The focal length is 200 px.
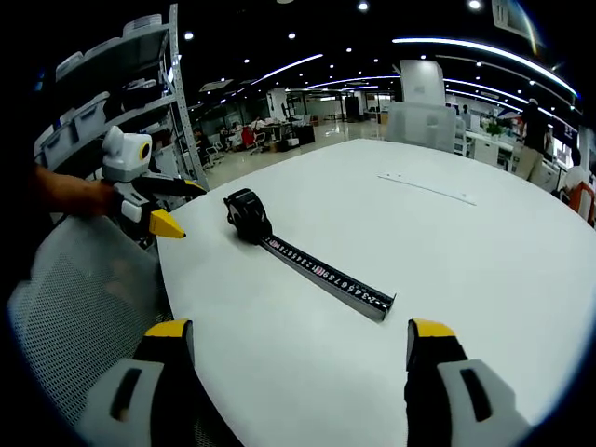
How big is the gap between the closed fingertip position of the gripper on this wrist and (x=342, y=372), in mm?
84

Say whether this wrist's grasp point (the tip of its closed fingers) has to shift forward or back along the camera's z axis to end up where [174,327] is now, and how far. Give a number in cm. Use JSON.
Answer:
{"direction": "back", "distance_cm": 4.1}

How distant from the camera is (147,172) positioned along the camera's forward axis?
0.773 ft

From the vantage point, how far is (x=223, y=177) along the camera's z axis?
11.059ft

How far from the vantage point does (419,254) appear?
0.846 feet

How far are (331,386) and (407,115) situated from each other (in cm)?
128.0

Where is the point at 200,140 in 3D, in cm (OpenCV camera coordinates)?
(-272.7, -242.1, 441.2)

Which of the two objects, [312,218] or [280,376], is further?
[312,218]

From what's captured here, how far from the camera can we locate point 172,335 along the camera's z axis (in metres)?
0.077

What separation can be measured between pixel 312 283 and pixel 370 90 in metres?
6.745

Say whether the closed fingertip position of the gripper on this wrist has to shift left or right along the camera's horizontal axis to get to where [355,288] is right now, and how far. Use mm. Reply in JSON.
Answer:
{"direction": "right", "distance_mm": 58}

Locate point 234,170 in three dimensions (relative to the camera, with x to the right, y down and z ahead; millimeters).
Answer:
(-1315, -1148, 3553)

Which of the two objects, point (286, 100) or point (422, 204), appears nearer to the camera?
point (422, 204)

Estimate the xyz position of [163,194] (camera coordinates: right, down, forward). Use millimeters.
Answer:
(-221, -57, 255)

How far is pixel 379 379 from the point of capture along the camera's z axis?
5.28 inches

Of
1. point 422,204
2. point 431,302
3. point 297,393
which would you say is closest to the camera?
point 297,393

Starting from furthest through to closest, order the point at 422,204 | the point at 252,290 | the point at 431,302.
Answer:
the point at 422,204 > the point at 252,290 > the point at 431,302

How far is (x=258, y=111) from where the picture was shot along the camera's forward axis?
533.8 centimetres

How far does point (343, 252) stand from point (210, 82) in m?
5.746

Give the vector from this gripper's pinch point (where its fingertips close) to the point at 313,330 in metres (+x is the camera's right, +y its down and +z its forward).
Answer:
(0.008, 0.047, 0.069)

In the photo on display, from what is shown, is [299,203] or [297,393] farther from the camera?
[299,203]

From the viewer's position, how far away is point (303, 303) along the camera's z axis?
22.7 centimetres

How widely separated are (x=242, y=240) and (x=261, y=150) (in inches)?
192.56

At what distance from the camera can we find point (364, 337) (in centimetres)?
17.6

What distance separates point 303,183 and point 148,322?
0.489m

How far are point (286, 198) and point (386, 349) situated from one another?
394 millimetres

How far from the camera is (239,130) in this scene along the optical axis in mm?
4935
